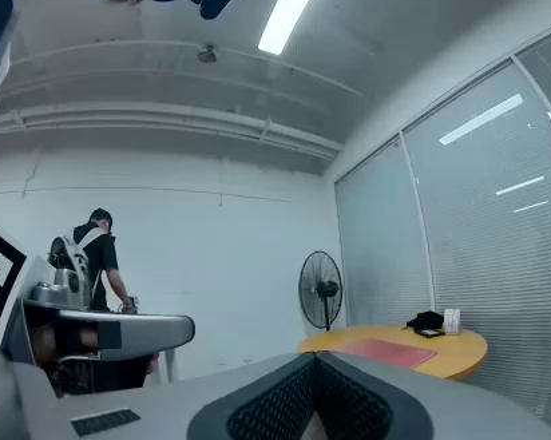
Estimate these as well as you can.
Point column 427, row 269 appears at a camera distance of 1.15 m.
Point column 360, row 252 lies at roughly 1.86 m from the camera.
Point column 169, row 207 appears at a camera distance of 2.02 m.
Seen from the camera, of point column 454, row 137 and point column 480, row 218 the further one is point column 454, row 137.
